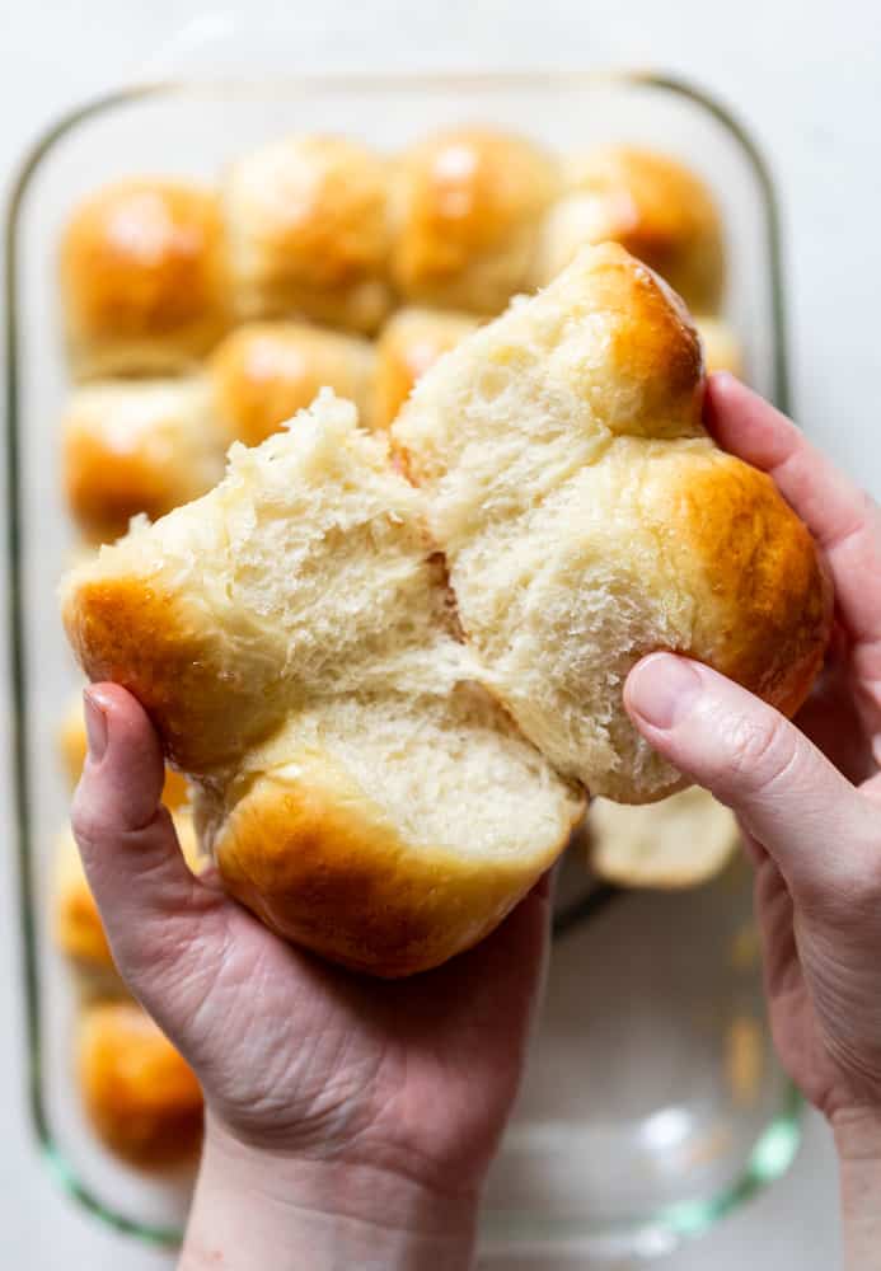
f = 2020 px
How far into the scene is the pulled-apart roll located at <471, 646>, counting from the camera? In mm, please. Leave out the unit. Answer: 416
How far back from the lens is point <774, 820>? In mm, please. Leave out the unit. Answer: 377
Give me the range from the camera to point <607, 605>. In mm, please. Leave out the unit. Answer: 393
